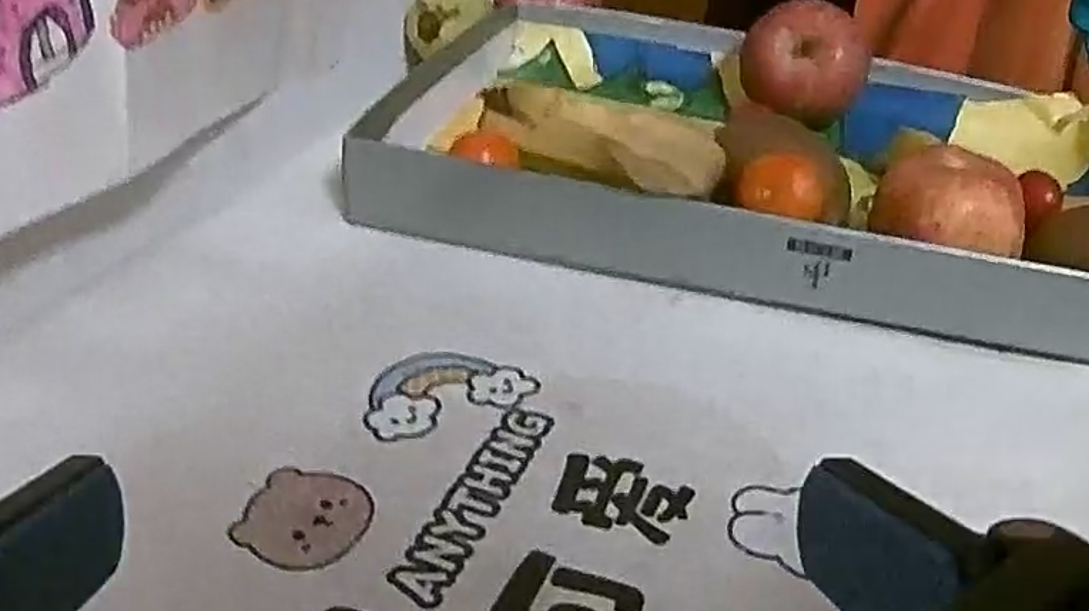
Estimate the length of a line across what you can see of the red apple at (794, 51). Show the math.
Real span ≈ 6.7 cm
Endpoints: (750, 30), (863, 86)
Span in the image = √((863 − 750)² + (86 − 30)²) = 126 px
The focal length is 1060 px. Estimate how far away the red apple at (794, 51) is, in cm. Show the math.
Depth = focal length × real span / span in the image = 1060 × 6.7 / 126 = 56.4 cm
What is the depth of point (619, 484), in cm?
28.7
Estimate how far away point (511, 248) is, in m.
0.40
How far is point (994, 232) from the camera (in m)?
0.35
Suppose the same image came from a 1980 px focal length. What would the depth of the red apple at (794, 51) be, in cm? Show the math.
Depth = focal length × real span / span in the image = 1980 × 6.7 / 126 = 105.3 cm
